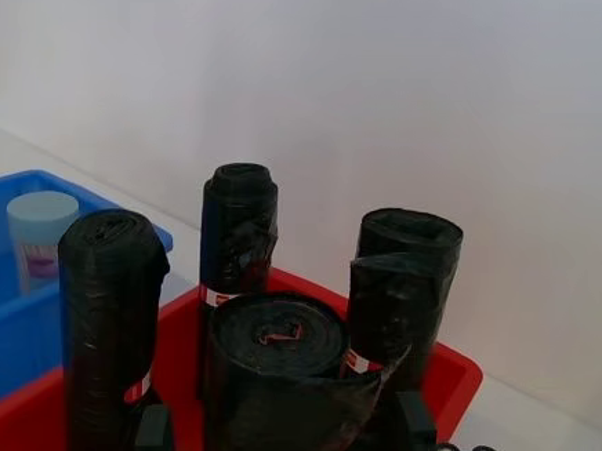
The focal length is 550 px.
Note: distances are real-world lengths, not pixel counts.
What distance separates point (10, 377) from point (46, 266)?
0.093 m

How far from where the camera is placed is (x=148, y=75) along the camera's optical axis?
532mm

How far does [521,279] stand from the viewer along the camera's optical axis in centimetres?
38.8

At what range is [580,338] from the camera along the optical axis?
0.377m

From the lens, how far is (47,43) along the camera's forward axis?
0.608m

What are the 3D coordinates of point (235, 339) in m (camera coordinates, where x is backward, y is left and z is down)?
(-0.168, 0.021, 0.036)

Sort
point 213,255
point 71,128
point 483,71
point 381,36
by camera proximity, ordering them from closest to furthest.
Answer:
point 213,255 → point 483,71 → point 381,36 → point 71,128

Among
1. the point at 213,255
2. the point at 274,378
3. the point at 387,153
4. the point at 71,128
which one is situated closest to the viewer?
the point at 274,378

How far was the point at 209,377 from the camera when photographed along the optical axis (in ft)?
0.565

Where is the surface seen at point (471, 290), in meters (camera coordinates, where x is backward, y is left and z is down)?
(-0.411, -0.127, 0.049)

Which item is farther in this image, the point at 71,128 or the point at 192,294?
the point at 71,128

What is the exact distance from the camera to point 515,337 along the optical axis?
403mm

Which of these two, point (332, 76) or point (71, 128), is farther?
point (71, 128)

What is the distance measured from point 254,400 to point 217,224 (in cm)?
14.1

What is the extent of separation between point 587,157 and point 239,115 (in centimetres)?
27.6

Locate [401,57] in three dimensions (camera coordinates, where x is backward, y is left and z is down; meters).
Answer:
(-0.388, -0.069, -0.117)

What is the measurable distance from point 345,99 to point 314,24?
0.062 m

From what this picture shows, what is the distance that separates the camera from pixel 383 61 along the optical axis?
1.301 feet

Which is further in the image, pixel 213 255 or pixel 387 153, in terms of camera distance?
pixel 387 153

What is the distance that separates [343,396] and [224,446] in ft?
0.148

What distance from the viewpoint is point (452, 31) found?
1.192 feet

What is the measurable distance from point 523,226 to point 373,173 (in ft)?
0.381

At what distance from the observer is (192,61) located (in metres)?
0.497
